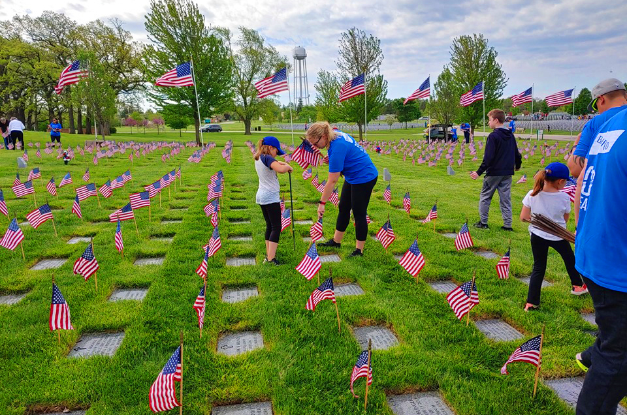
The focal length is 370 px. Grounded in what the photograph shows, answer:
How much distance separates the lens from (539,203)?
11.7 feet

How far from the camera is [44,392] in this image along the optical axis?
2.36 meters

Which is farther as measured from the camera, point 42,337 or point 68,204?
point 68,204

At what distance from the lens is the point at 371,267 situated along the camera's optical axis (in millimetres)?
4434

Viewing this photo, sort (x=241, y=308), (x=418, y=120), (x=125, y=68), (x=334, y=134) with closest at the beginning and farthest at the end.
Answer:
(x=241, y=308) < (x=334, y=134) < (x=125, y=68) < (x=418, y=120)

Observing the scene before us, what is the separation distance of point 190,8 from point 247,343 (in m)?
27.3

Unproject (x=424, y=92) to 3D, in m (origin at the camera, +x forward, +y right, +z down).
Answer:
(17.50, 5.27, -5.45)

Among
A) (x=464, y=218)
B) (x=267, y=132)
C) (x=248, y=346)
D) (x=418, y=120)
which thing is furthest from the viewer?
(x=418, y=120)

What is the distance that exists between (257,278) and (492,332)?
2.37m

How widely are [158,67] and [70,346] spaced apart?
26048 millimetres

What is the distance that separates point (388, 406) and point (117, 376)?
1816 mm

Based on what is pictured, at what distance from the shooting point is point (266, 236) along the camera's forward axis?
15.5 ft

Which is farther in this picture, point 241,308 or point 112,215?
point 112,215

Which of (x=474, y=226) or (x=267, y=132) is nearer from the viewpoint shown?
(x=474, y=226)

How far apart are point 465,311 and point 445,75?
3586 centimetres

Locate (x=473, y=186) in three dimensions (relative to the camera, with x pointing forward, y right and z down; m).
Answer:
(10.23, 4.46, -0.57)

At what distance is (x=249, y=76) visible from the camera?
4438 cm

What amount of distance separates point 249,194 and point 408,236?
4483 millimetres

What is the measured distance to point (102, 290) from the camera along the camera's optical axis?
12.3 feet

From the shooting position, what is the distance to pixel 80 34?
36.3m

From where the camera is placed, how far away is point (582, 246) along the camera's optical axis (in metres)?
1.75

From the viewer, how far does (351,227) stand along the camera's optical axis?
612 centimetres

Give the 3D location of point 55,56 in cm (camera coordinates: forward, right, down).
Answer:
(3566, -2504, -1466)
